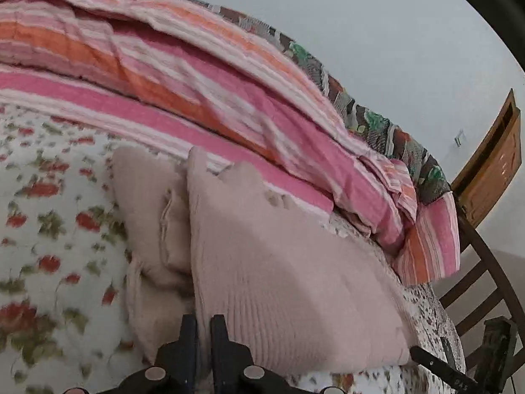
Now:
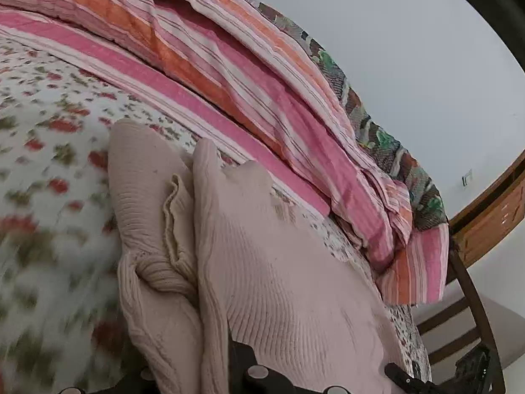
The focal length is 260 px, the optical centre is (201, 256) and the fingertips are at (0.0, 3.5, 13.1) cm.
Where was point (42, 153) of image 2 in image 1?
[27, 228]
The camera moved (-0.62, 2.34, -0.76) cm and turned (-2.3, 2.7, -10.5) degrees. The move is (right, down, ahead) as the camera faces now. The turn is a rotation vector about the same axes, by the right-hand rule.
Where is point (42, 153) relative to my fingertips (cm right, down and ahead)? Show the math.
In image 1: (27, 228)
Lens distortion: too large to triangulate
Estimated depth: about 13.6 cm
Right of the camera: about -10.3 cm
Down from the camera: about -6.7 cm
Offset = (right, down, depth) - fingertips = (-10.3, -6.7, 13.6) - (0.0, 3.5, 13.1) = (-10.3, -10.2, 0.5) cm
Between the fingers? no
